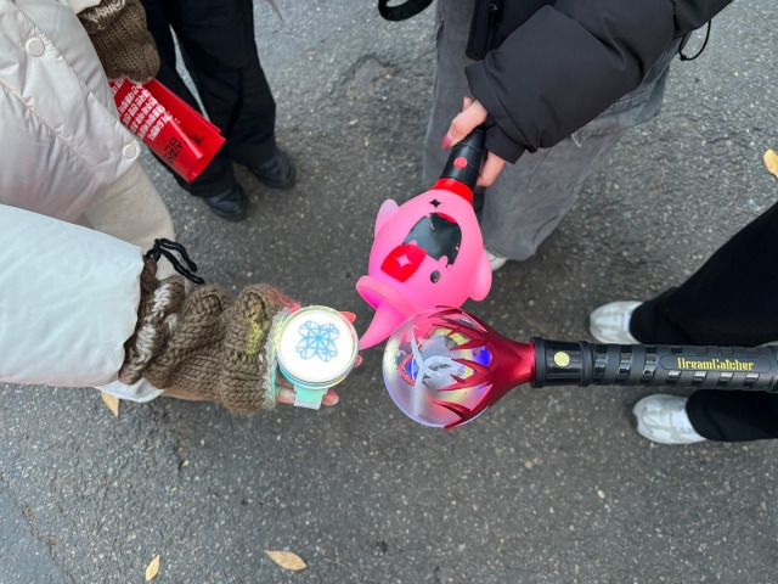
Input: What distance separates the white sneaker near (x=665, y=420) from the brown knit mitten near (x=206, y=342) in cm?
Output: 70.8 cm
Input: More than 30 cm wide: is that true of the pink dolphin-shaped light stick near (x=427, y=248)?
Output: no
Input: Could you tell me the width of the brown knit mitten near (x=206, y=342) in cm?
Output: About 10.6 cm, judging by the image.
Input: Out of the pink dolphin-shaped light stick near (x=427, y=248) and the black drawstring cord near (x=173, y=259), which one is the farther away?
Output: The black drawstring cord is further away.
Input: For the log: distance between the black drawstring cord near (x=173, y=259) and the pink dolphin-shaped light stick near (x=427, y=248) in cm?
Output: Looks like 29.3 cm.
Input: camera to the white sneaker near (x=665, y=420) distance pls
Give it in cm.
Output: I'd say 118.9 cm.
